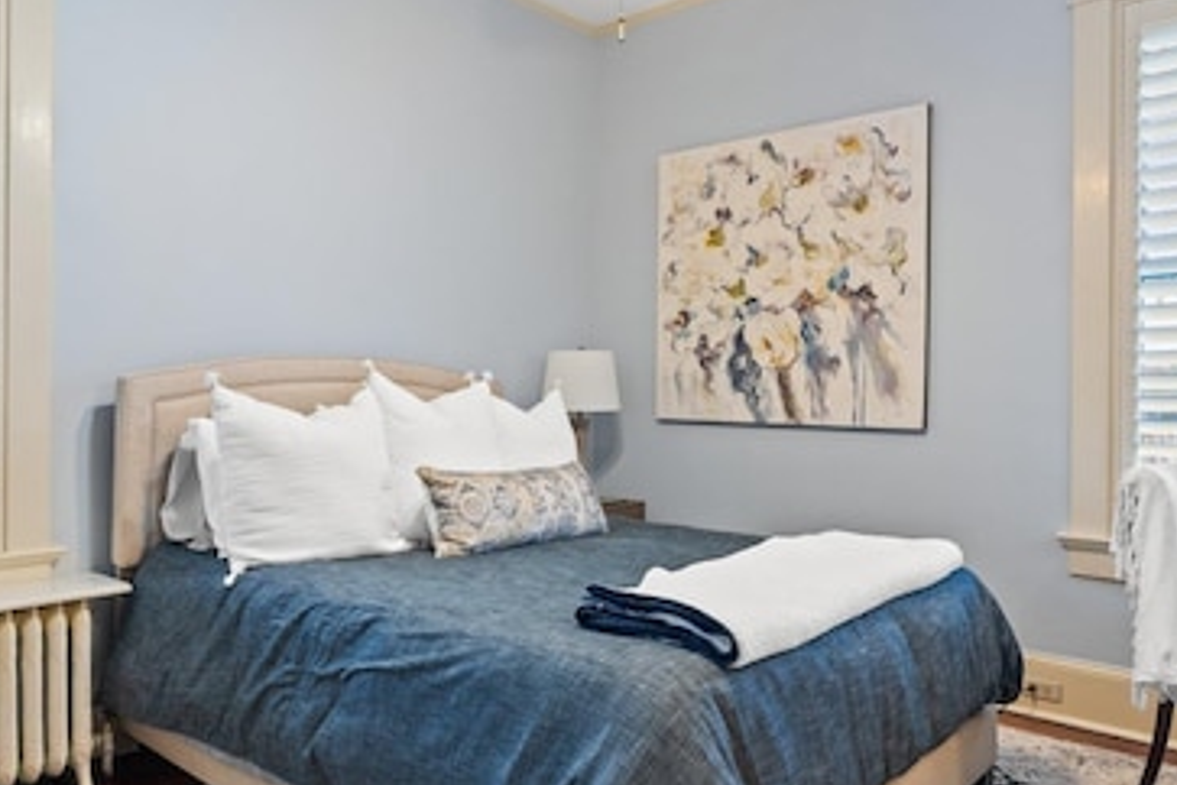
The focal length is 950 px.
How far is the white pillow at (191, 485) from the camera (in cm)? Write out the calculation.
Edge pixels: (193, 418), (191, 549)
True size ~ 39.7 cm
Size in pixels = sqrt((193 - 191)**2 + (549 - 418)**2) = 131 px
Depth = focal length * true size / size in pixels = 950 * 39.7 / 131 = 287.9 cm
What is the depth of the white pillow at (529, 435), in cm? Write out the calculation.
Edge pixels: (494, 431), (573, 431)
True size ~ 28.5 cm
Size in pixels = 573 - 494 = 79 px
Depth = focal length * true size / size in pixels = 950 * 28.5 / 79 = 342.7 cm
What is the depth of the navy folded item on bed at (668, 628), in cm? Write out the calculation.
Edge pixels: (575, 607), (740, 652)
True size ~ 31.8 cm
Size in pixels = sqrt((740 - 575)**2 + (652 - 607)**2) = 171 px
Depth = focal length * true size / size in pixels = 950 * 31.8 / 171 = 176.7 cm
